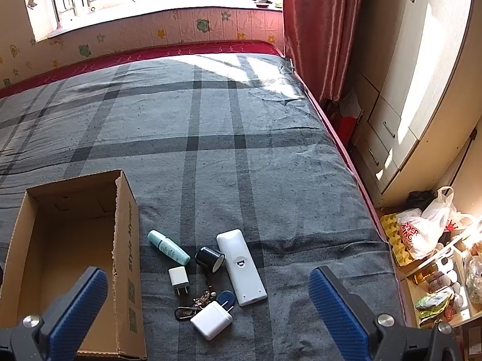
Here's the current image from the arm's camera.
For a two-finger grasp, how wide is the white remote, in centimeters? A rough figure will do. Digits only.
4
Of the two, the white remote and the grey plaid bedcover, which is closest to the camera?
white remote
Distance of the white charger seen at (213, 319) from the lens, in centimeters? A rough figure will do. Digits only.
33
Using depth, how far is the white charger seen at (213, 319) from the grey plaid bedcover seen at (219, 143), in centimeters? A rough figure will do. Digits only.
41
